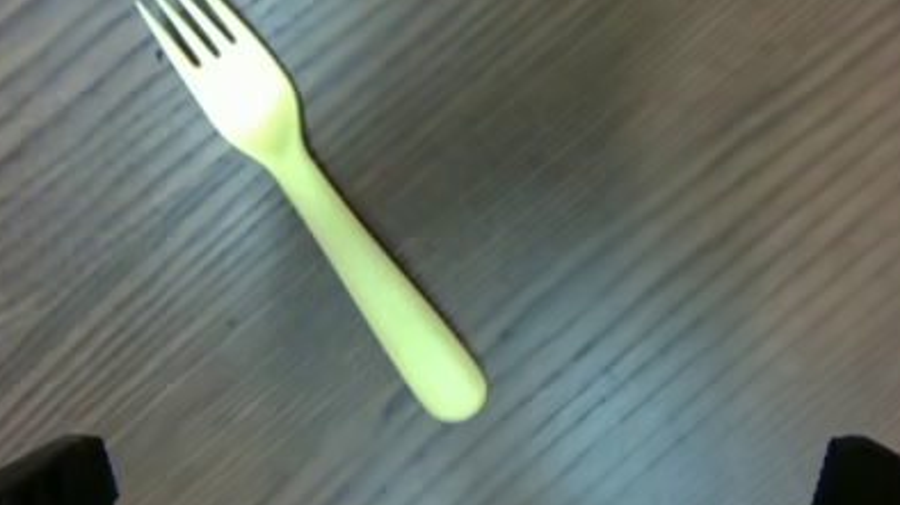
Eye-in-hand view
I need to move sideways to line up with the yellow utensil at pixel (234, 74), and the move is 6 centimetres left.
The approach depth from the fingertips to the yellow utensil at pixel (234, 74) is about 14 centimetres.
